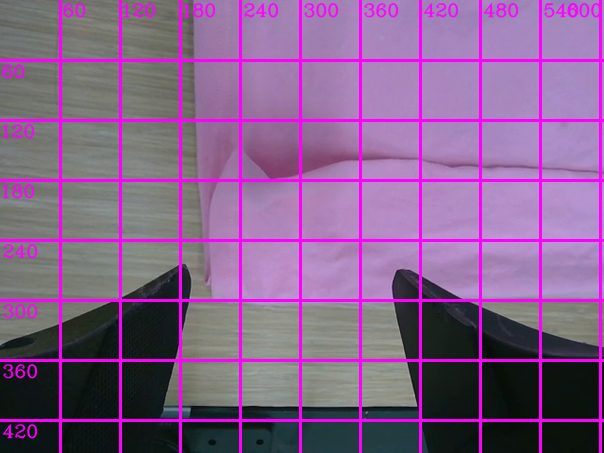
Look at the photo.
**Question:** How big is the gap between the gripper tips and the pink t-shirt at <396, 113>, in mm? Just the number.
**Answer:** 157

